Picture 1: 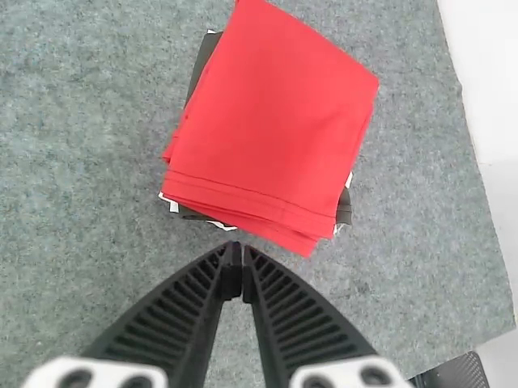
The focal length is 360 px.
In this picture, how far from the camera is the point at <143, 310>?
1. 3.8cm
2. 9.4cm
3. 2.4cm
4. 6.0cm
2.
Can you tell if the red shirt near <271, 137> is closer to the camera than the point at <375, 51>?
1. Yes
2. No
1.
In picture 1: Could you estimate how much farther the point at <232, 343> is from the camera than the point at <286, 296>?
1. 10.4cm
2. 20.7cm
2.
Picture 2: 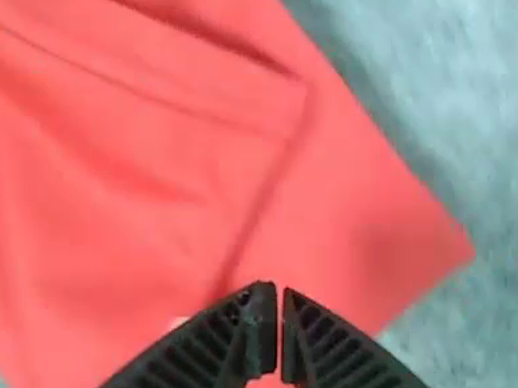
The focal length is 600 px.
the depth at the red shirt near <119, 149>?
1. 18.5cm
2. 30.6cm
1.
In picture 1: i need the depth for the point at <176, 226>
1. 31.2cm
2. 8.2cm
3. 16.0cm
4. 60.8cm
1.
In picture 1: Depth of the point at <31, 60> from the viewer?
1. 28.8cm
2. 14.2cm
1.
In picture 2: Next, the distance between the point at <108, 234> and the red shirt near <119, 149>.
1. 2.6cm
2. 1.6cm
1.
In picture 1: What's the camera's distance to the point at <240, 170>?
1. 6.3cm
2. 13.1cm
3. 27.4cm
3.
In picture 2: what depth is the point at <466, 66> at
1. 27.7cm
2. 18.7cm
2.
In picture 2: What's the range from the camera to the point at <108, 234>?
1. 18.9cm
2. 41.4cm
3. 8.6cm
1.
